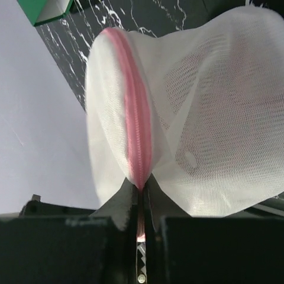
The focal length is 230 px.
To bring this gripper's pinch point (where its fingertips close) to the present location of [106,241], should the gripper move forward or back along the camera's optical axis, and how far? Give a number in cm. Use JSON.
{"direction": "back", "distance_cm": 11.4}

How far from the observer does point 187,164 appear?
0.15 metres

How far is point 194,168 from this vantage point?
153 millimetres

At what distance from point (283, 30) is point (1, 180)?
75.3cm

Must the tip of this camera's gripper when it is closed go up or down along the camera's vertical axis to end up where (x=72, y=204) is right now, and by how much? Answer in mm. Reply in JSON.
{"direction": "down", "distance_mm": 188}

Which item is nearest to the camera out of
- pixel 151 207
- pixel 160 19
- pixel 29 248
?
pixel 29 248

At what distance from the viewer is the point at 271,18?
17.0 centimetres

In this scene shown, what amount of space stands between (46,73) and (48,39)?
0.378ft

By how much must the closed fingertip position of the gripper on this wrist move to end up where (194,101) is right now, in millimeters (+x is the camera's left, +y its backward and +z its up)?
(-35, -5, 48)

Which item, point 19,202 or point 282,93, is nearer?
point 282,93

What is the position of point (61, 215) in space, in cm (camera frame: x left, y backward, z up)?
(8.7, -24.9, -7.9)

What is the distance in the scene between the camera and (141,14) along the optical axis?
291 millimetres

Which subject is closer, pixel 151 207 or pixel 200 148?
pixel 151 207

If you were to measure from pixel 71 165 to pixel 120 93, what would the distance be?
2.286ft

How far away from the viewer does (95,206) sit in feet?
2.65

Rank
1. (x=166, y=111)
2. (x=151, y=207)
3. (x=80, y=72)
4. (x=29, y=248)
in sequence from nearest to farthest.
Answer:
(x=29, y=248)
(x=151, y=207)
(x=166, y=111)
(x=80, y=72)

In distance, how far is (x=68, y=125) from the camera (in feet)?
2.48

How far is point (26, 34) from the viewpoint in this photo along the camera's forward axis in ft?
2.28

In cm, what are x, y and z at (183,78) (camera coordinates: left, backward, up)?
(-2.8, -15.3, 4.2)

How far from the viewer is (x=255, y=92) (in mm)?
162

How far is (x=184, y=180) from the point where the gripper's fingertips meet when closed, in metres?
0.03

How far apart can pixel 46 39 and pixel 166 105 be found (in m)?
0.64

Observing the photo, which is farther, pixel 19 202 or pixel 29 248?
pixel 19 202

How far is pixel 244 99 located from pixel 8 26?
0.75m

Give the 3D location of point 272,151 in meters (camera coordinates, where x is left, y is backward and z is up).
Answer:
(-0.092, -0.160, -0.006)

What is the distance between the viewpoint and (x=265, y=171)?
0.16 m

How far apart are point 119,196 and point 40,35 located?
0.73m
